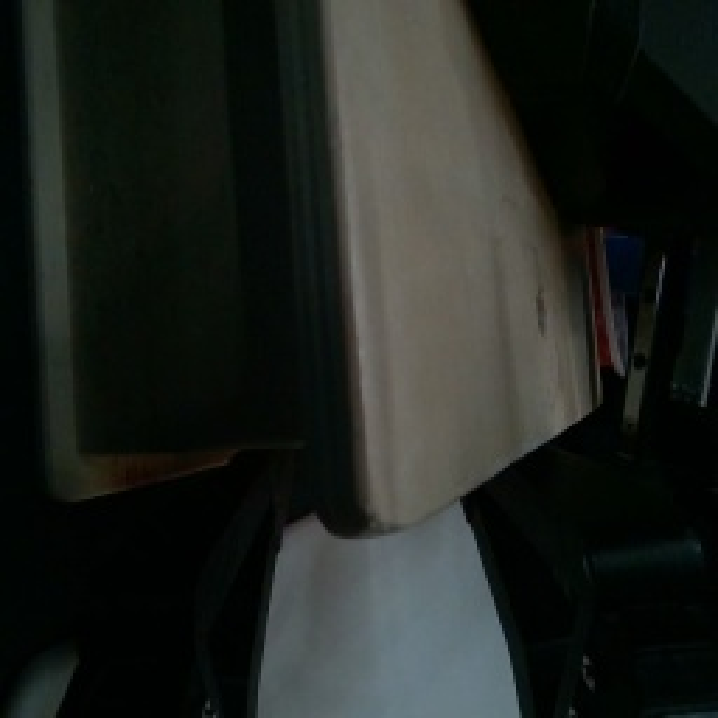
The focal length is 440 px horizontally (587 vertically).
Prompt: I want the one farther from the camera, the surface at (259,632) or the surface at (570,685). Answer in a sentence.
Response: Of the surface at (259,632) and the surface at (570,685), the one farther from the camera is the surface at (259,632).

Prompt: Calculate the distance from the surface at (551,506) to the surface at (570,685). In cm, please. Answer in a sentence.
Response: The distance from the surface at (551,506) to the surface at (570,685) is 2.6 cm.

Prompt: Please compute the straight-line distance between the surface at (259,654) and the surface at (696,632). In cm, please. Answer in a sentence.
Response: The surface at (259,654) and the surface at (696,632) are 8.8 cm apart.

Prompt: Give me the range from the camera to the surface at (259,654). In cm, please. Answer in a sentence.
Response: The camera sees the surface at (259,654) at a depth of 10.4 cm.

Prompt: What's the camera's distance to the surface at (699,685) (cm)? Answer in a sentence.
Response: The range from the camera to the surface at (699,685) is 6.5 cm.

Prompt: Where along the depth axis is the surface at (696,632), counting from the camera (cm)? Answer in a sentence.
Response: The distance between the lens and the surface at (696,632) is 7.0 cm.

